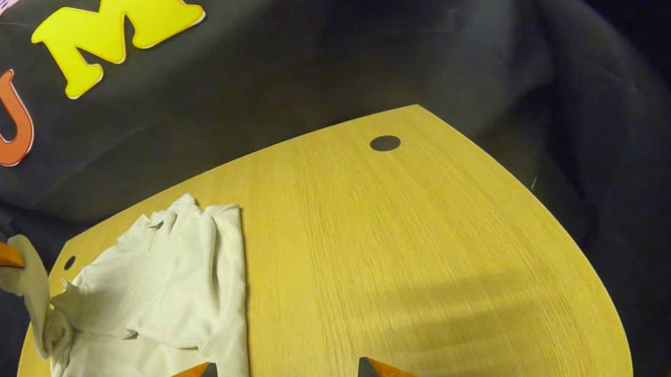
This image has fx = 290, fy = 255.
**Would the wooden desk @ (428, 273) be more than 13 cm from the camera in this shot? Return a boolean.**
true

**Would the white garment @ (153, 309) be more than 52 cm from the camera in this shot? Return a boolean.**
false

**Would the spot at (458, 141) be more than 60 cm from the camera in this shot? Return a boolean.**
false

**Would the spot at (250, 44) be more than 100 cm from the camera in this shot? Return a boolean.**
false

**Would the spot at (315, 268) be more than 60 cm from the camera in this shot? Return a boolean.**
false

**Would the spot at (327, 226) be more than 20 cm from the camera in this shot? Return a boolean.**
true

